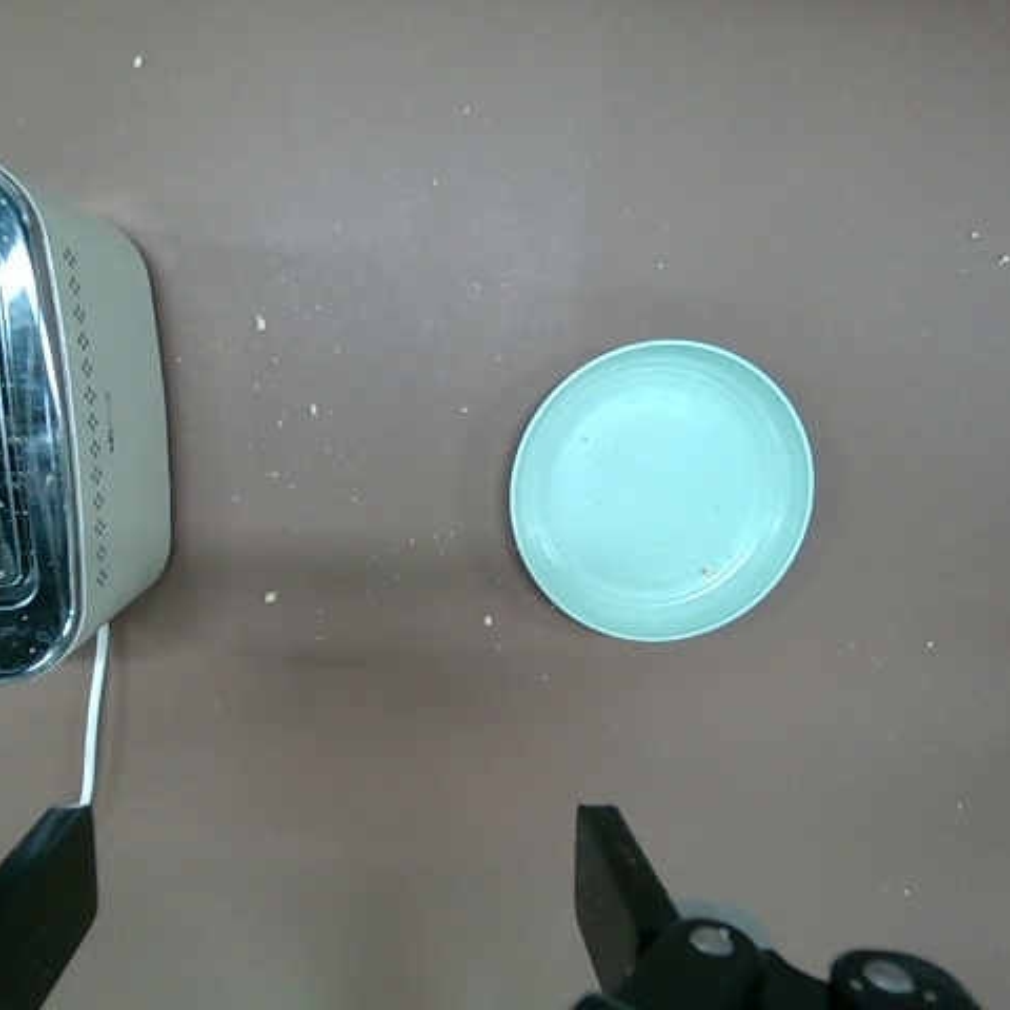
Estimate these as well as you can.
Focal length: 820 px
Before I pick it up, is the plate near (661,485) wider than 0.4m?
no
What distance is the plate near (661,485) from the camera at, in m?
0.541m
